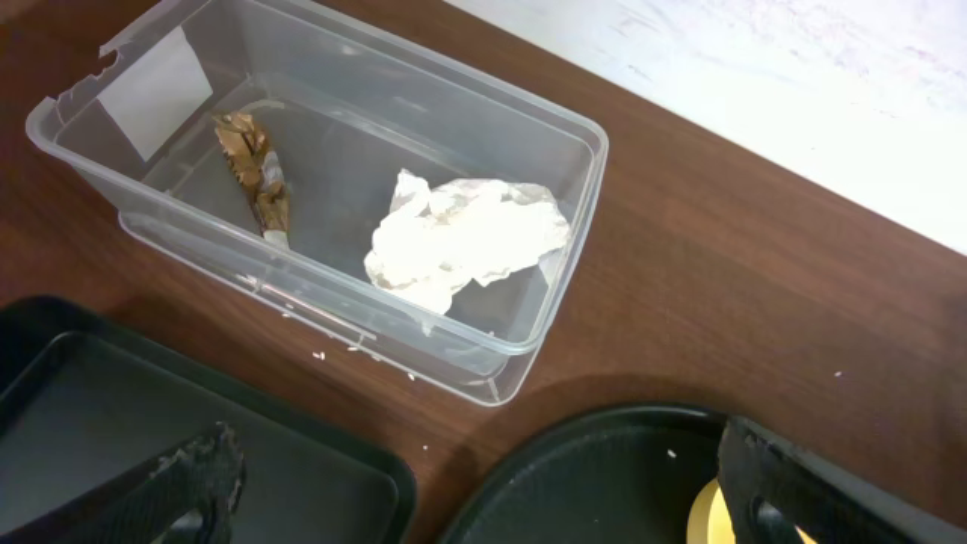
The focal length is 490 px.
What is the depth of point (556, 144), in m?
0.371
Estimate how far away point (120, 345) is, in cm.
32.2
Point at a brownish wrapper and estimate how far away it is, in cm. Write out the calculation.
Pixel: (247, 145)
Edges: (241, 185), (280, 167)
Span in the image = sqrt((280 - 241)**2 + (185 - 167)**2) = 43 px
Real span ~ 3.4 cm
Depth = focal length * real span / span in the image = 490 * 3.4 / 43 = 38.7 cm
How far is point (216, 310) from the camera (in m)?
0.349
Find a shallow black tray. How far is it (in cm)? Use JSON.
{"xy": [106, 398], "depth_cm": 30.9}
